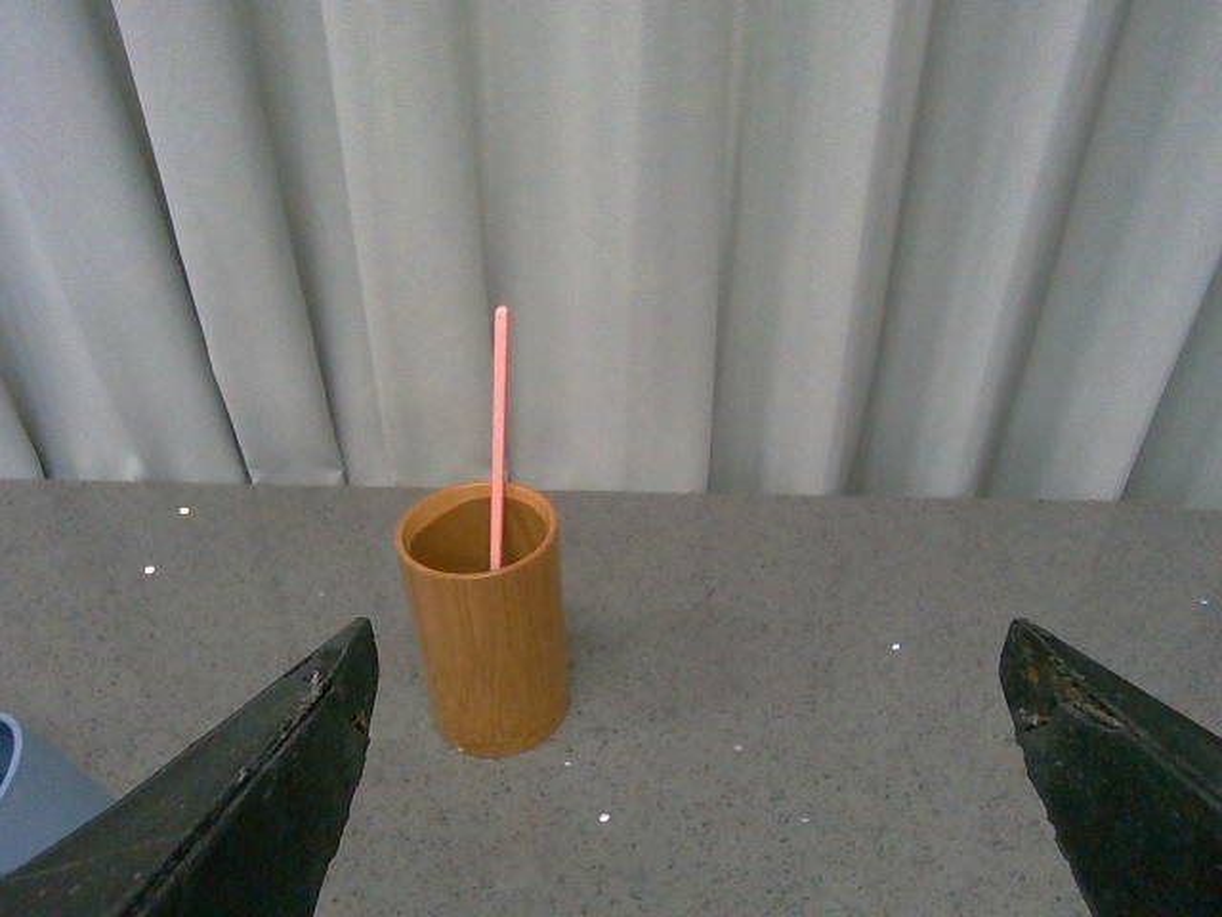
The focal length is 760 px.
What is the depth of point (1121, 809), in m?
0.079
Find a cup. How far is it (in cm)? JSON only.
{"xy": [489, 625], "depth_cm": 36.5}
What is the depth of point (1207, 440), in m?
0.651
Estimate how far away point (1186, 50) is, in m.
0.503
